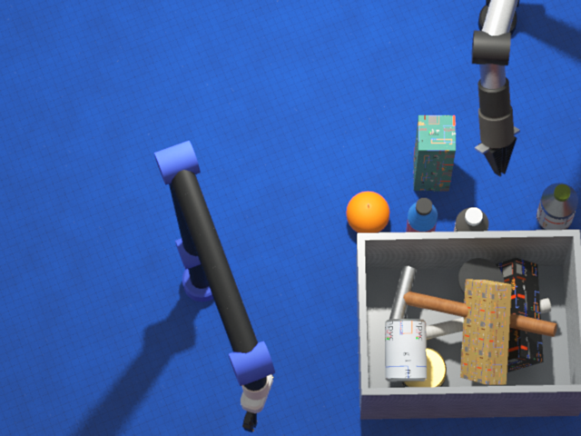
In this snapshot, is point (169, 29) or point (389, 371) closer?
point (389, 371)

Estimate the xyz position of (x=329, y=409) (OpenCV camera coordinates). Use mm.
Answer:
(72, 351, 3516)

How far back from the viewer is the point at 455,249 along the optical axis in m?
3.504

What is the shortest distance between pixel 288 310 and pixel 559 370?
0.515m

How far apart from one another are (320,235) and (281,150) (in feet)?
0.624

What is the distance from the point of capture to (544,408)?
3.450 meters

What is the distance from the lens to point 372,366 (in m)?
3.540

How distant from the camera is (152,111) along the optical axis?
12.239 ft

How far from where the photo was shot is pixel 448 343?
3.552m

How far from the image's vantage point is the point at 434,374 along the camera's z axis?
3496mm

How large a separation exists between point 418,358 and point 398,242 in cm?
21.7

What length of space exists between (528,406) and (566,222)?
36.9cm

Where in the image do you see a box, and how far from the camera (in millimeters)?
[434, 153], 3484 millimeters

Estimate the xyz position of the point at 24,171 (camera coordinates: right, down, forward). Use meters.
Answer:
(-0.512, -0.090, 3.691)

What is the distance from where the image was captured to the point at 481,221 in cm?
351.5

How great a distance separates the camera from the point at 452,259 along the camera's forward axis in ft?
11.668

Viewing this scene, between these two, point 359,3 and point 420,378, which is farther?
point 359,3

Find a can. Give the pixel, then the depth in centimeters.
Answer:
(405, 350), 339.7 centimeters
